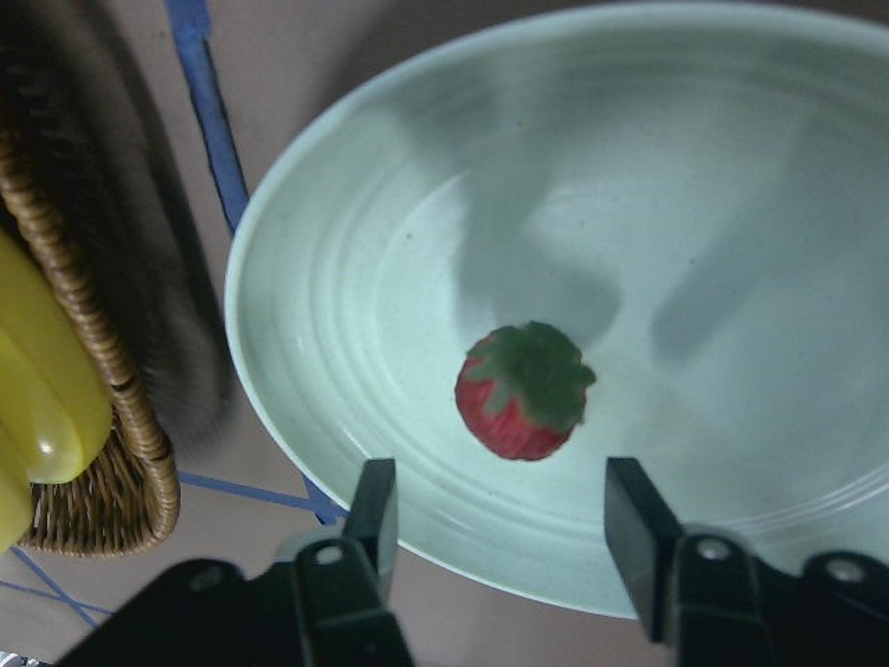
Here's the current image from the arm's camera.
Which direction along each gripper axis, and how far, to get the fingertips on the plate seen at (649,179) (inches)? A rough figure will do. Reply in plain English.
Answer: You'd move 1 inch right, 3 inches up and 1 inch back.
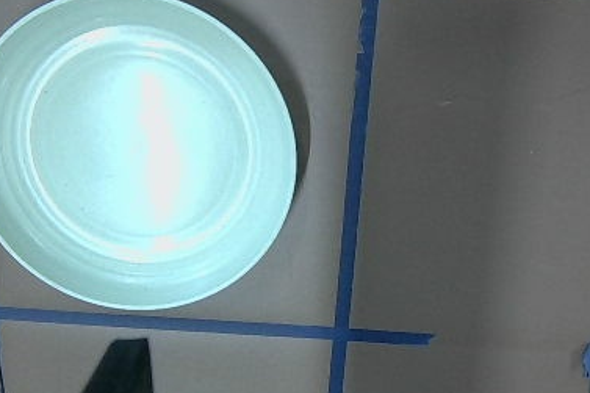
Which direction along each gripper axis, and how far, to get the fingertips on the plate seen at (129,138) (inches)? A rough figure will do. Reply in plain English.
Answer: You'd move 5 inches left, 0 inches up and 11 inches forward.
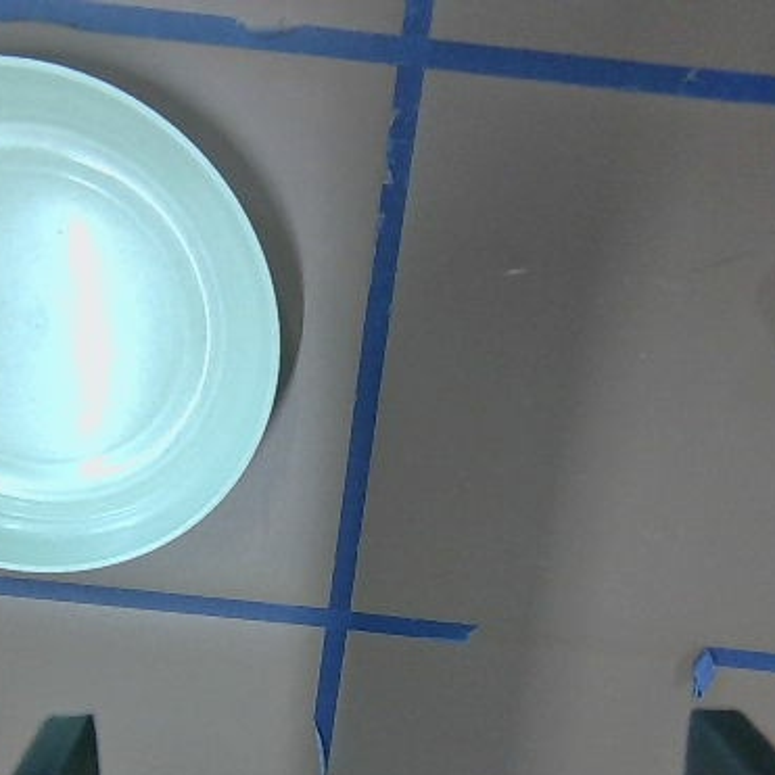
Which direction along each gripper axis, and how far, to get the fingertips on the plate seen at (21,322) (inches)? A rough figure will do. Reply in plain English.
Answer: You'd move 5 inches left, 2 inches up and 9 inches forward.
